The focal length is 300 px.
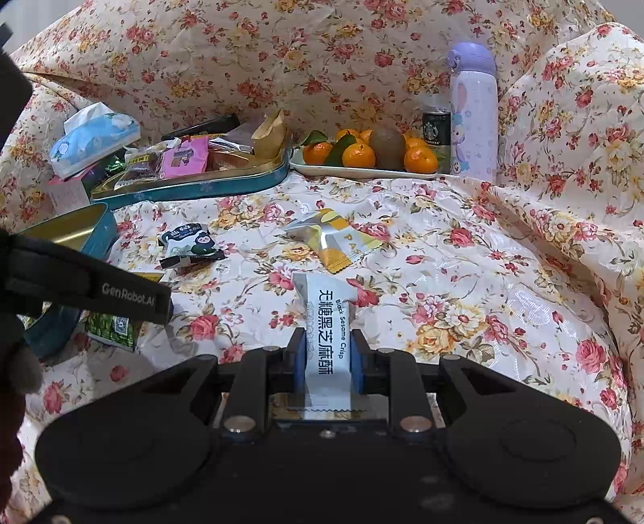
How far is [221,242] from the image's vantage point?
10.09 inches

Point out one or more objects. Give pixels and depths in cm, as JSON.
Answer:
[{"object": "white black sesame crisp packet", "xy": [328, 335], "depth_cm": 13.5}]

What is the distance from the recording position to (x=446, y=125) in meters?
0.351

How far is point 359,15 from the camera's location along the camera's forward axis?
0.970 ft

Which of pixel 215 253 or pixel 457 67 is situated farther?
pixel 457 67

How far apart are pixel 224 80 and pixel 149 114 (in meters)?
0.179

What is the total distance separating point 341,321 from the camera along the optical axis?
5.47 inches

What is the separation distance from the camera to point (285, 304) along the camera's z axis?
7.68 inches

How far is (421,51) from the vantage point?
12.66 inches

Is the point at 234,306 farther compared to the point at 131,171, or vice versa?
the point at 131,171

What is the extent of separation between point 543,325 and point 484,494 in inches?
6.74

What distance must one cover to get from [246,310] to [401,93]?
374 mm

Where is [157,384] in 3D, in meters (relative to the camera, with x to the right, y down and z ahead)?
(-0.047, 0.033, 0.068)

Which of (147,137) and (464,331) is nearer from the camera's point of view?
(464,331)

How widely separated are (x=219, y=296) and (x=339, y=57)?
35.6 cm

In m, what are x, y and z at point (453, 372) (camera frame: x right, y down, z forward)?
(0.036, 0.031, 0.078)

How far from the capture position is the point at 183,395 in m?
0.063

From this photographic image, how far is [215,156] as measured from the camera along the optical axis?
13.78 inches
